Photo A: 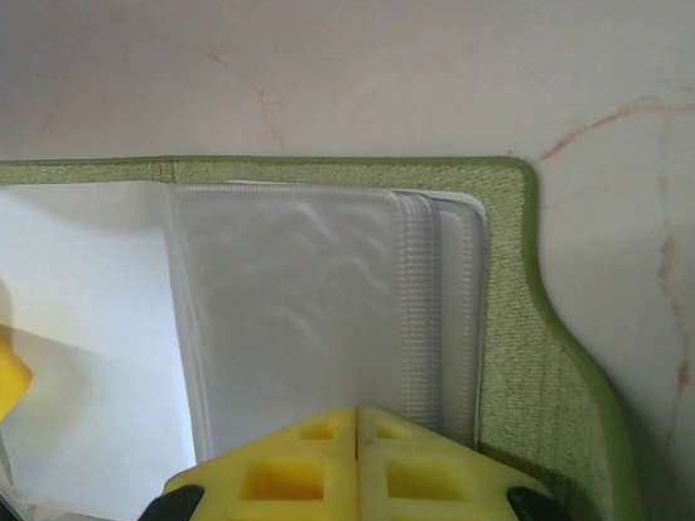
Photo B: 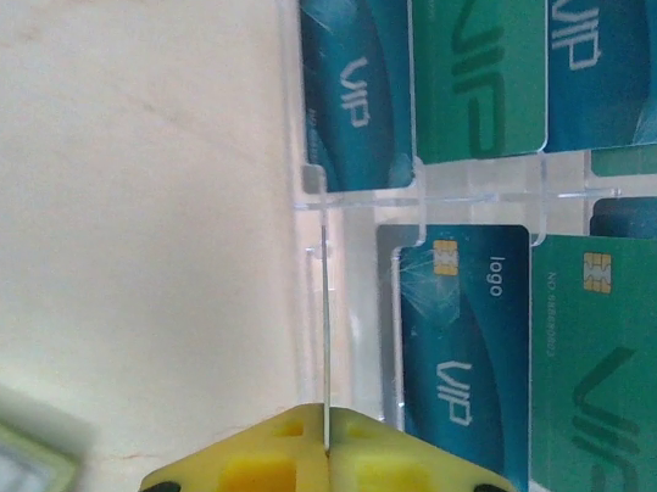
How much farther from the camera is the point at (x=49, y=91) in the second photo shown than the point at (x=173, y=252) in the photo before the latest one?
2.2 cm
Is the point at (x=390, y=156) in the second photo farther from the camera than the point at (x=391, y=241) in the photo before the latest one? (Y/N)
Y
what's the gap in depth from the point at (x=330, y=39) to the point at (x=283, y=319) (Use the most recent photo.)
3.0 cm
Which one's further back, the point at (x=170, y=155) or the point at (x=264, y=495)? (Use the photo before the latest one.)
the point at (x=170, y=155)
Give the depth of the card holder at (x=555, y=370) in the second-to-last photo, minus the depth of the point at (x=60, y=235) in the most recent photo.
-9.2 cm
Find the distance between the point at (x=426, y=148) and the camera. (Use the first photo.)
8.1 cm
